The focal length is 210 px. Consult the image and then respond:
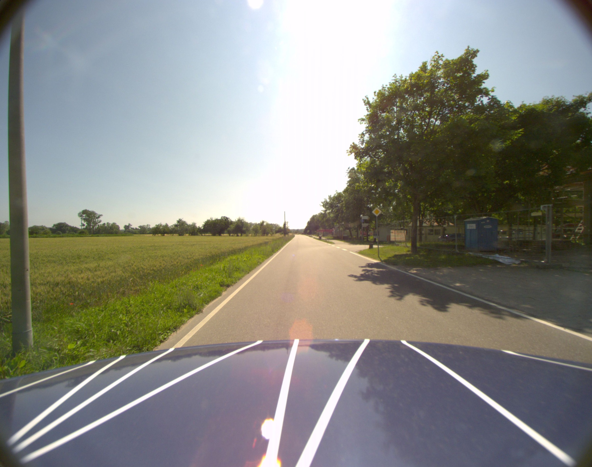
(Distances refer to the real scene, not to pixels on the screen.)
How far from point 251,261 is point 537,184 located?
1526 centimetres

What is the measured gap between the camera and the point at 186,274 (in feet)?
26.6

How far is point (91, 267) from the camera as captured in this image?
8.07 meters

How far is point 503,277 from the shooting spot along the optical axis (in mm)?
6559

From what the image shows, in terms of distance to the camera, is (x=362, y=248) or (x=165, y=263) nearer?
(x=165, y=263)

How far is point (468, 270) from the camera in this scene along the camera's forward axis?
7870mm

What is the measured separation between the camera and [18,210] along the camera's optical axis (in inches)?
104

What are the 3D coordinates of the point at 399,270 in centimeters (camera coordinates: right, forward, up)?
(450, 913, -150)

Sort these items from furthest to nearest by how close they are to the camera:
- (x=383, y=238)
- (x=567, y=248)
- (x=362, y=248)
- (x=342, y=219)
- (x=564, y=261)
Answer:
(x=342, y=219) → (x=383, y=238) → (x=362, y=248) → (x=567, y=248) → (x=564, y=261)

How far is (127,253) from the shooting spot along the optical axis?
39.7 feet

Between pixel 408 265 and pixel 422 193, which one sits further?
pixel 422 193

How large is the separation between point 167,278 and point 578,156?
19.9 metres

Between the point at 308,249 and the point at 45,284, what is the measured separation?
17.4 metres

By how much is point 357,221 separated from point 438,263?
30.1 metres

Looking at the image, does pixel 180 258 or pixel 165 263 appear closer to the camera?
pixel 165 263

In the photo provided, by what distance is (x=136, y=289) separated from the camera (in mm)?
5518

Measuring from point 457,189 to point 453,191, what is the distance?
0.60 m

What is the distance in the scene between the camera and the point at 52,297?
3.97 m

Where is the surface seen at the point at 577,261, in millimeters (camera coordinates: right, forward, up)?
(12357, 9151, -1145)

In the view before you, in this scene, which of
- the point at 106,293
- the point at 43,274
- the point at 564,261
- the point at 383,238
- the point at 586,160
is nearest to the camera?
the point at 106,293

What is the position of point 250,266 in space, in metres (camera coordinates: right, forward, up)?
(-2.21, 9.89, -1.45)

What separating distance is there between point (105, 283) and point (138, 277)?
88 cm

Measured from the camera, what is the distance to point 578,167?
11.2 metres
